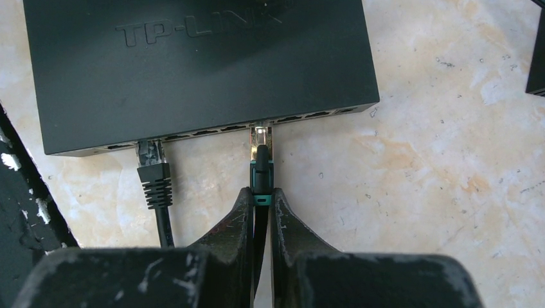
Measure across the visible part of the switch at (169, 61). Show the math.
True size ≈ 15.4 cm
Edge pixels: (34, 80), (367, 35)
Apparent size = √((367 - 34)² + (80 - 35)²) = 336 px
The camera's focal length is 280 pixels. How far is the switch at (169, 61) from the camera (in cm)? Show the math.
Depth = focal length × true size / apparent size = 280 × 15.4 / 336 = 12.8 cm
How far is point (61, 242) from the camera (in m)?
0.148
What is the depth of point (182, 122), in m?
0.126
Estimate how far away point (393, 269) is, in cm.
3.3
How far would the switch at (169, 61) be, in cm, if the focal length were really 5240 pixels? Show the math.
Depth = focal length × true size / apparent size = 5240 × 15.4 / 336 = 240.2 cm
